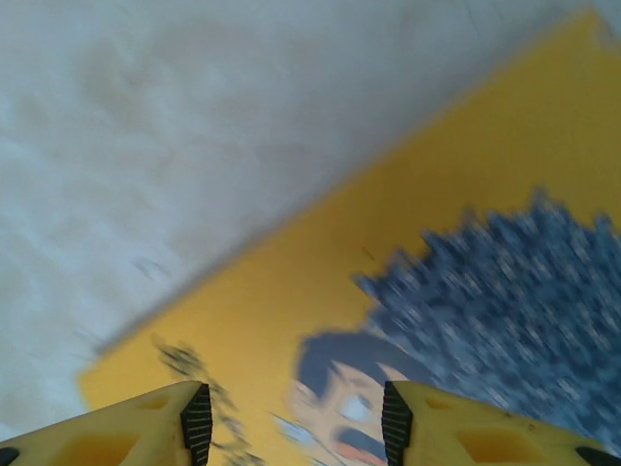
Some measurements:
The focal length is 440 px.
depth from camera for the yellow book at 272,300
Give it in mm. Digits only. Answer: 145
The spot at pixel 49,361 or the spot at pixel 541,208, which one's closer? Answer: spot at pixel 541,208
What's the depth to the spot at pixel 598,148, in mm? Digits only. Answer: 108
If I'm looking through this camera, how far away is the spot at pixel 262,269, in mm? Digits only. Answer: 145
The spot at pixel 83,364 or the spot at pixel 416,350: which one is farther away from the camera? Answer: spot at pixel 83,364
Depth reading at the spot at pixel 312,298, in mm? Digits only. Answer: 140
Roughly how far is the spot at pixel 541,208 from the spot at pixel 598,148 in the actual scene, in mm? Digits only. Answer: 19
